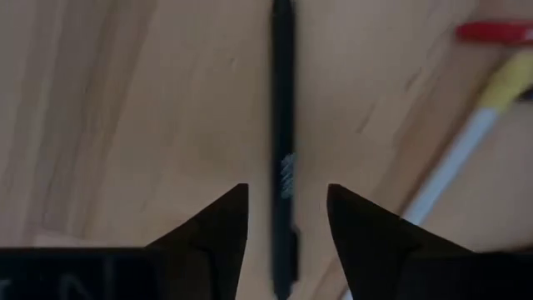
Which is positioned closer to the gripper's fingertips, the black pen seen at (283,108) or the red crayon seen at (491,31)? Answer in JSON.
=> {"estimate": "black pen"}
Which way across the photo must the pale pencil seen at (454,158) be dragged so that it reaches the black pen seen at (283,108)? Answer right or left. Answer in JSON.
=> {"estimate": "left"}
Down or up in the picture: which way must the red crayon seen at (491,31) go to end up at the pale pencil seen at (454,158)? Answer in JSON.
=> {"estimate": "down"}
